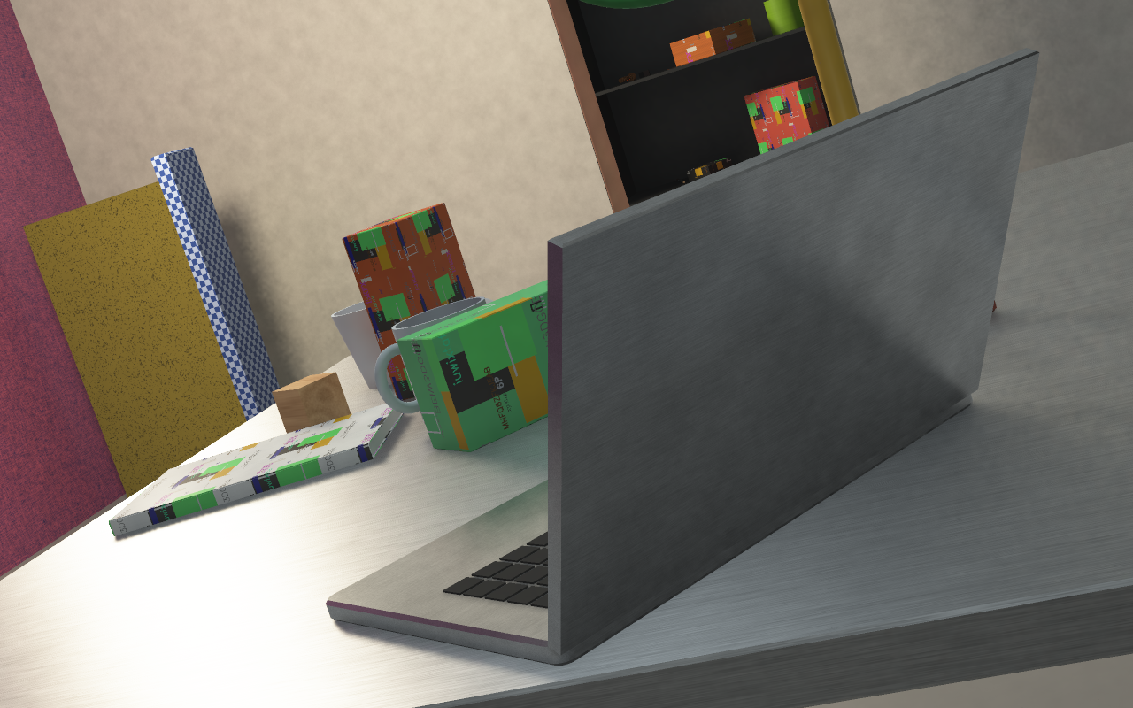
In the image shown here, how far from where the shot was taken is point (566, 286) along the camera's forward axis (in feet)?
1.69

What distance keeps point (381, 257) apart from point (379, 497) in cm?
37.4

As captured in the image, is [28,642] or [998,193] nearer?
[998,193]

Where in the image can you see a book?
(259, 467)

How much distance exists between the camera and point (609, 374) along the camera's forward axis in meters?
0.55

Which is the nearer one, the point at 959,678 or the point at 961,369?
the point at 959,678

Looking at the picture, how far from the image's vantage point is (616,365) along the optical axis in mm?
555

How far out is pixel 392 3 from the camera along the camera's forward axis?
15.475 ft

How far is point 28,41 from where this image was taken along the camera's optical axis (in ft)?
16.52

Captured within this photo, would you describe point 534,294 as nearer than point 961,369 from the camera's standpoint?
No

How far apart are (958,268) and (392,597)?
1.104ft

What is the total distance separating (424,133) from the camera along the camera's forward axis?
4802 millimetres

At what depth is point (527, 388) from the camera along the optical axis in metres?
1.09

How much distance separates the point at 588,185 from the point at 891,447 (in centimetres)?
402.6

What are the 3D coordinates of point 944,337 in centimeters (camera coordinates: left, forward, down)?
(-19.6, 73.8, -0.9)

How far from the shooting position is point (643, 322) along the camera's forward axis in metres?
0.56

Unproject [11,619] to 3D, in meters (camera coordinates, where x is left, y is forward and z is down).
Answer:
(0.393, 1.005, 0.188)

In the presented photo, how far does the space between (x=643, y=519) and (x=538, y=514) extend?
20.2 cm
